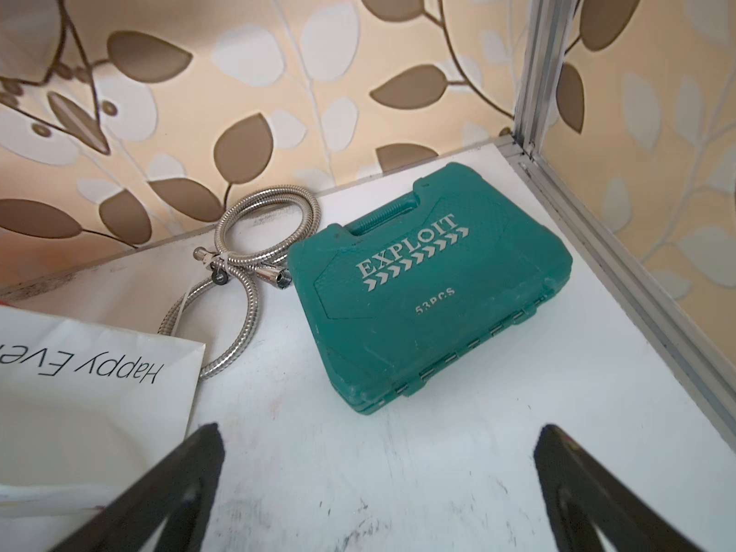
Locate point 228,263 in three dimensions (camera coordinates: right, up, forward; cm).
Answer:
(-17.7, 1.5, 40.1)

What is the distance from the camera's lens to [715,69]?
0.21 meters

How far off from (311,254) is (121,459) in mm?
223

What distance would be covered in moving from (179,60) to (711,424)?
615mm

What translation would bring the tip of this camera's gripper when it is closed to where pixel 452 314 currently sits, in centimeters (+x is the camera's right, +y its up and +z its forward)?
(7.1, 1.7, 17.4)

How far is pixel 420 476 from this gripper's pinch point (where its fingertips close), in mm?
190

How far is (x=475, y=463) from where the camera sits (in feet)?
0.81

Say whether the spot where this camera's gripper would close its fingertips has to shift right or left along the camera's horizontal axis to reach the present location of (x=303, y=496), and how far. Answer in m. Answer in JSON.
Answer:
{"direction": "left", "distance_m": 0.056}

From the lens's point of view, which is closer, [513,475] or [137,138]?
[513,475]

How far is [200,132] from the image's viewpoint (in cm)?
42.5

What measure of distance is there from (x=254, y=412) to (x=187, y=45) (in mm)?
390

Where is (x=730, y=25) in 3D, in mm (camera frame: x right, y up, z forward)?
(238, 154, 191)

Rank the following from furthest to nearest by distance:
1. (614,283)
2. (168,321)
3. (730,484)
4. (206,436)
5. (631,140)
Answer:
(168,321), (614,283), (631,140), (730,484), (206,436)

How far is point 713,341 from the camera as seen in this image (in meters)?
0.27

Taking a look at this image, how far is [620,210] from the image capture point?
12.37 inches

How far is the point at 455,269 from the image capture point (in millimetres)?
293

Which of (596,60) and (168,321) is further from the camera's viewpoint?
(168,321)

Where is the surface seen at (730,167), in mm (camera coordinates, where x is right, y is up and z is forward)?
(267, 74, 216)

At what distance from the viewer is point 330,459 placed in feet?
0.89

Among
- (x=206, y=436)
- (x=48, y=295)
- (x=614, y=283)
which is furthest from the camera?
(x=48, y=295)

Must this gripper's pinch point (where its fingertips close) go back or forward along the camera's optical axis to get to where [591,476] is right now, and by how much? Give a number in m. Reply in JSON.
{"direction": "back", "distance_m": 0.025}

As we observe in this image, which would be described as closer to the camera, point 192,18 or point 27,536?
point 27,536

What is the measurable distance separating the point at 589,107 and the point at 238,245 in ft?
1.50

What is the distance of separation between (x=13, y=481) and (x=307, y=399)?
0.19 m

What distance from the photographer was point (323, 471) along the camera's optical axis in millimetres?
267

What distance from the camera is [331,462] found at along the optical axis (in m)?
0.27

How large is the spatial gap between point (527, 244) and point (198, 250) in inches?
16.03
